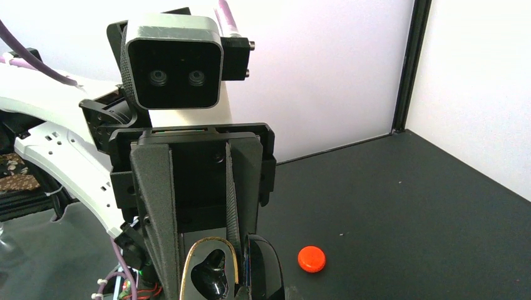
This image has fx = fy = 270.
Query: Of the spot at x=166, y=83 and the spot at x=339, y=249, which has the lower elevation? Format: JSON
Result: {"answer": "spot at x=339, y=249"}
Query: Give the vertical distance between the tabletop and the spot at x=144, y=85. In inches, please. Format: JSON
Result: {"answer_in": 16.1}
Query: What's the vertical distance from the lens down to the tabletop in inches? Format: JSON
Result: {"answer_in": 17.5}
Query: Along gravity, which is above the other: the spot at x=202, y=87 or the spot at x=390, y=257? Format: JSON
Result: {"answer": "spot at x=202, y=87"}
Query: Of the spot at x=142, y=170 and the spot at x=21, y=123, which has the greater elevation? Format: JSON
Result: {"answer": "spot at x=142, y=170"}
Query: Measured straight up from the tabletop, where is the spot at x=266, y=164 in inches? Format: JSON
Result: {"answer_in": 13.4}
